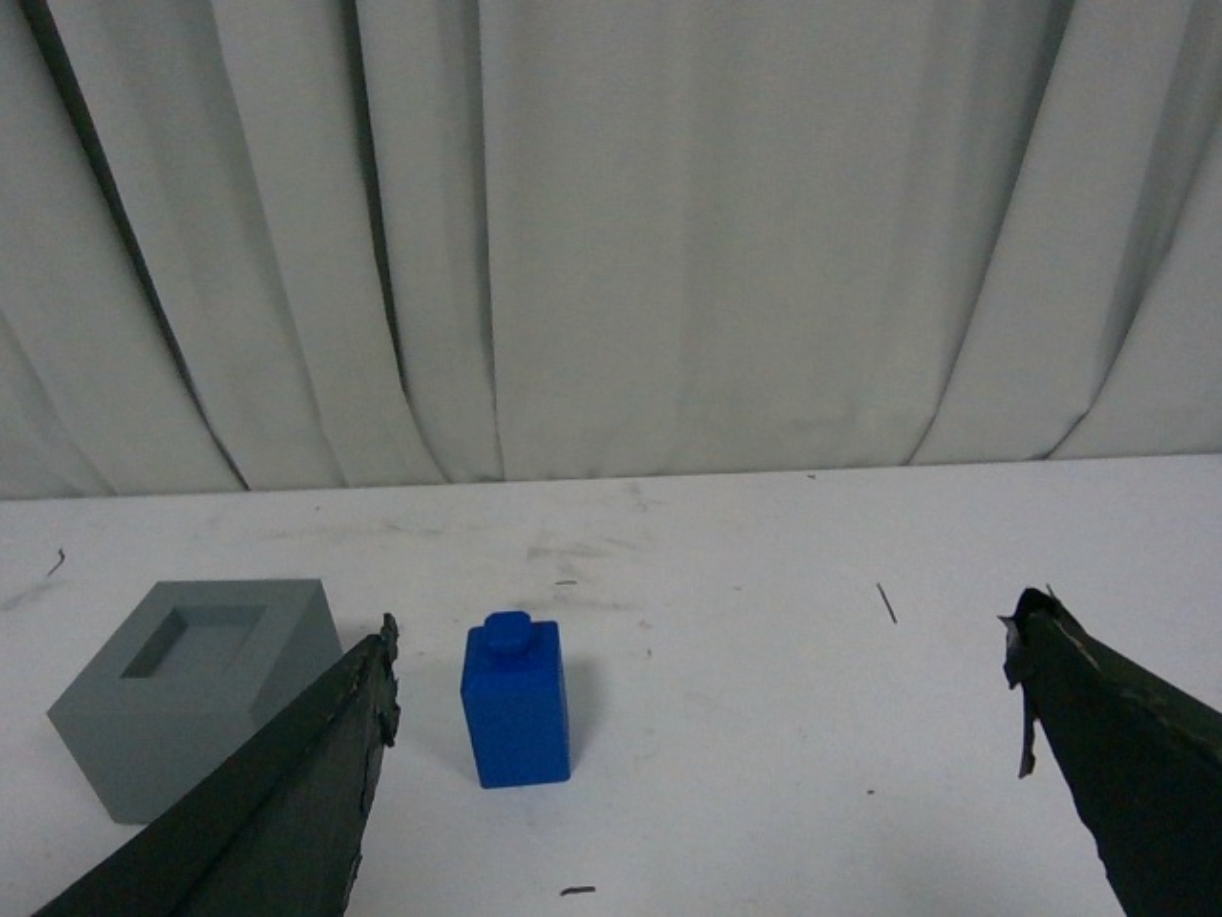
Query: teleop here, will the blue block near (516, 705) fit between the pads at 2 centimetres open?
[1] Yes [2] No
Result: [2]
Query: Need depth of the blue block near (516, 705) from the camera.
[1] 34.9 centimetres [2] 19.6 centimetres
Result: [1]
